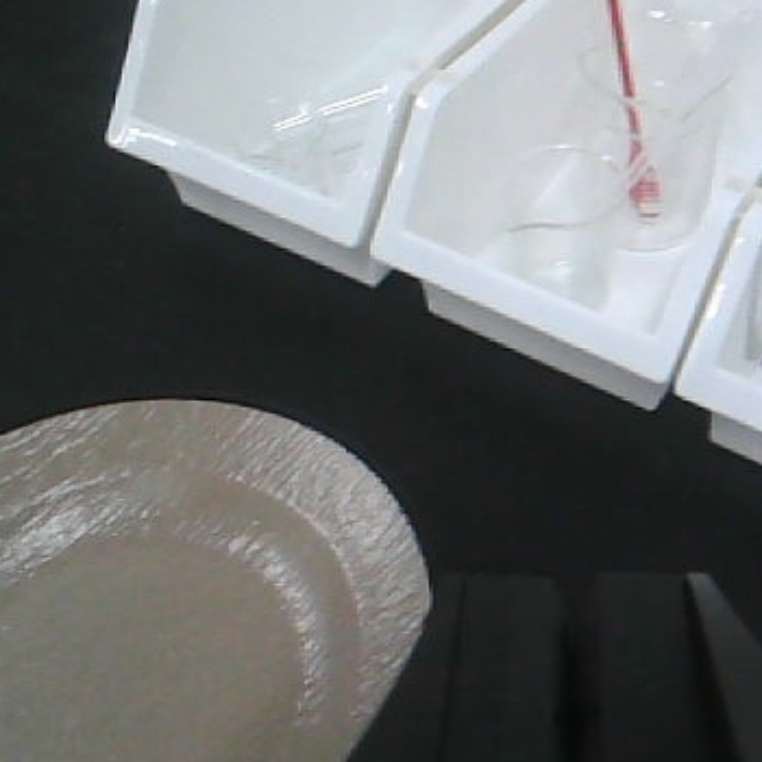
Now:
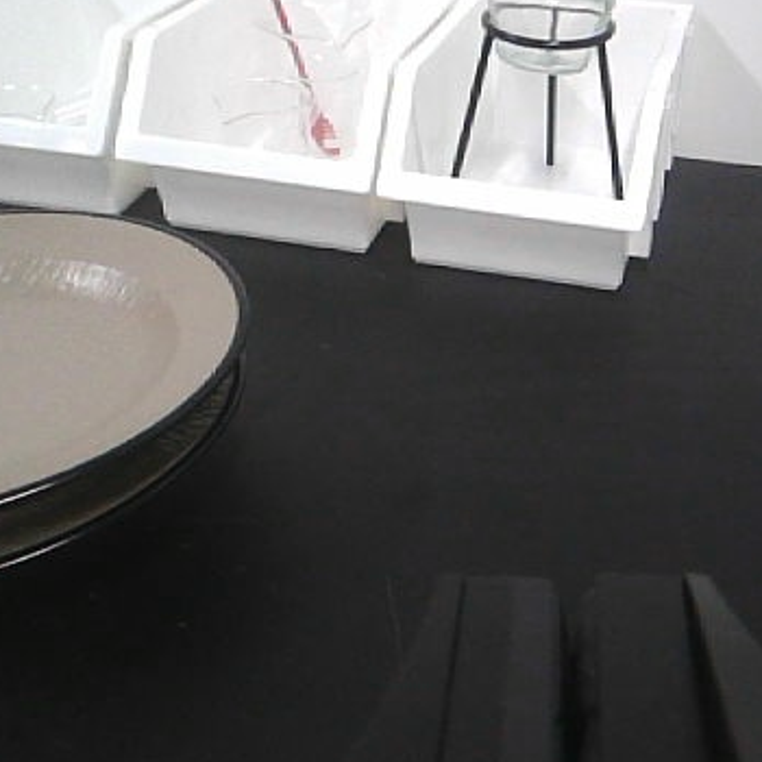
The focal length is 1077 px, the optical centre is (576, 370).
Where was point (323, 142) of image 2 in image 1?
[641, 207]
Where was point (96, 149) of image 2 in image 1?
[351, 240]
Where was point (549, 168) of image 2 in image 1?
out of view
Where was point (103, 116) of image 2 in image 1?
[364, 199]
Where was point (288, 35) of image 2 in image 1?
[622, 61]
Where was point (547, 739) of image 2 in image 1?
on the gripper
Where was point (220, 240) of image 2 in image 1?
[486, 353]
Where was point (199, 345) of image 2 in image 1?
hidden
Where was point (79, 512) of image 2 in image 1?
out of view
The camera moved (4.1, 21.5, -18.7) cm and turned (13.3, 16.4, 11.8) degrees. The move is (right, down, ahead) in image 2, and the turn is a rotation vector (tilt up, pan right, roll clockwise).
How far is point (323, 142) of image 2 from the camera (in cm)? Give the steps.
Same point in image 1: (641, 207)
Lens distortion: small
Without the rotation = (641, 207) rotated by (-13.3, -16.4, -11.8) degrees = (320, 480)
Disparity in y = 480 − 142 = 338 px
Pixels from centre = 480 − 370 = 110 px
Depth = (focal length × move down − pixels from centre × move ahead) / disparity = (1077 × 21.5 − 110 × (-18.7)) / 338 = (23155.5 − (-2057)) / 338 = 25212.5 / 338 = 74.6 cm
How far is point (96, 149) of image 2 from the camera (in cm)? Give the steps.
Same point in image 1: (351, 240)
Lens distortion: small
Without the rotation = (351, 240) rotated by (-13.3, -16.4, -11.8) degrees = (-1, 580)
Disparity in y = 580 − 149 = 431 px
Pixels from centre = 580 − 370 = 210 px
Depth = (focal length × move down − pixels from centre × move ahead) / disparity = (1077 × 21.5 − 210 × (-18.7)) / 431 = (23155.5 − (-3927)) / 431 = 27082.5 / 431 = 62.8 cm
